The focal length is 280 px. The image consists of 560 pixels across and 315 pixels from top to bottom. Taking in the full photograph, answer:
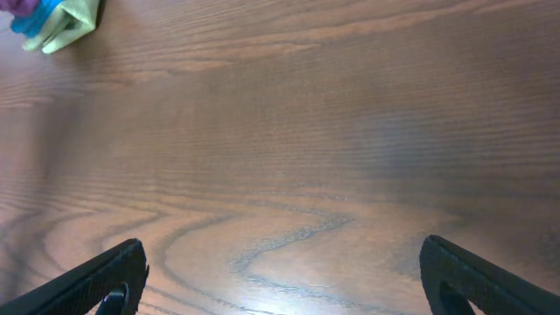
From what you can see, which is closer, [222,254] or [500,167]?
[500,167]

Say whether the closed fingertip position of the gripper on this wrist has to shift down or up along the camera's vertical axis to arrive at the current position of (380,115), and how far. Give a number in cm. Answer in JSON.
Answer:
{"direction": "up", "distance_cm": 7.0}

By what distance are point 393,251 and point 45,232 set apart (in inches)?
16.79

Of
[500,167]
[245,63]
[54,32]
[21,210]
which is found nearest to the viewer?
[500,167]

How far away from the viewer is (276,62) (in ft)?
1.02

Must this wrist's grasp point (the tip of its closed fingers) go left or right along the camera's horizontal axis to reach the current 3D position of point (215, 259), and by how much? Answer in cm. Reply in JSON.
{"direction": "left", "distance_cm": 5.8}

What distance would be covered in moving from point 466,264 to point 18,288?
495 millimetres

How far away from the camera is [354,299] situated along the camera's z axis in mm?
213

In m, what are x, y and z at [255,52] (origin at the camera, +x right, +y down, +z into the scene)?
(-0.026, -0.121, 0.329)

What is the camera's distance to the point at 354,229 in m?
0.23

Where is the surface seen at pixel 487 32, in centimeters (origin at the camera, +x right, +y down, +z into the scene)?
(17.6, -10.3, 23.5)

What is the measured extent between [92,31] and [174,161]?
0.35m

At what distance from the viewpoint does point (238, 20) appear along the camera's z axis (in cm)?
35.6

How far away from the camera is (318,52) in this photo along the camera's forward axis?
0.29 meters

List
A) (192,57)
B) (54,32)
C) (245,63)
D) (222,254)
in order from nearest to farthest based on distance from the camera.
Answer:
(222,254) < (245,63) < (192,57) < (54,32)

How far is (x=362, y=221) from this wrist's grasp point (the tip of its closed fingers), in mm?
150

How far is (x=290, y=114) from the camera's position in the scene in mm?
285

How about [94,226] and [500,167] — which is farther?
[94,226]

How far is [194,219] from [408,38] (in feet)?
0.89

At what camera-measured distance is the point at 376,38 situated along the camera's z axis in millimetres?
274

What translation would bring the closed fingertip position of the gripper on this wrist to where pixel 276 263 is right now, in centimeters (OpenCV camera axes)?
(-0.1, 5.8, 14.9)

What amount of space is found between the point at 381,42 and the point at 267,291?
0.25 meters

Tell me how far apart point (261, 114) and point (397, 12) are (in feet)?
0.55

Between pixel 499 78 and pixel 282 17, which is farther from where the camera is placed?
pixel 282 17

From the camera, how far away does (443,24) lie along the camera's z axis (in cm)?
25.2

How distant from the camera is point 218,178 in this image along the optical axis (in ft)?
0.96

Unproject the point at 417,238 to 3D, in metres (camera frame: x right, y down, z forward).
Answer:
(0.104, 0.061, 0.209)
